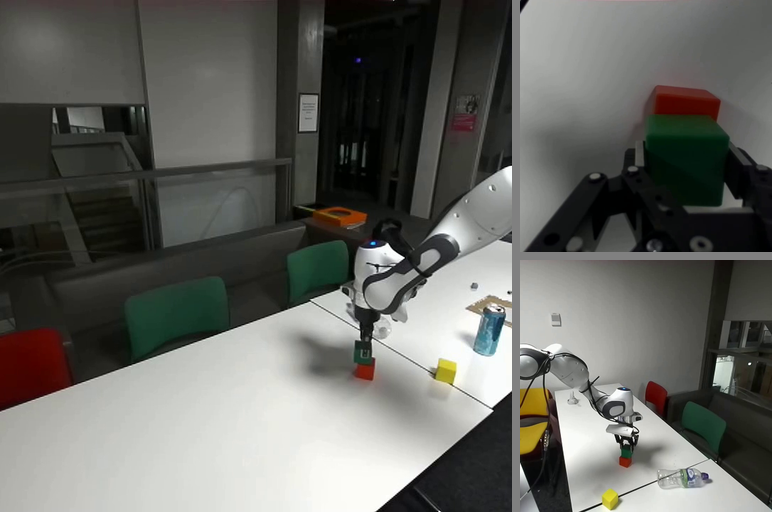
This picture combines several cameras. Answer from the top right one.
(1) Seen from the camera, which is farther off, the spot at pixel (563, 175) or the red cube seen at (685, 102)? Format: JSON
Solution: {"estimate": "spot at pixel (563, 175)"}
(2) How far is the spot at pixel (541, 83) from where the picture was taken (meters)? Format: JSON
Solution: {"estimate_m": 0.233}
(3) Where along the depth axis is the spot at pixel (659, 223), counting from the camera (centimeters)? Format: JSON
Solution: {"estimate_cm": 8.1}
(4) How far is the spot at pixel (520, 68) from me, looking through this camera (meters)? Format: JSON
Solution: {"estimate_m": 0.229}
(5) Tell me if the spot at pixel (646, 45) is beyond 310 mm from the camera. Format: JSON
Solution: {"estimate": false}
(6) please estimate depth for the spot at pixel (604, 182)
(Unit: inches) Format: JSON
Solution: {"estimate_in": 4.5}
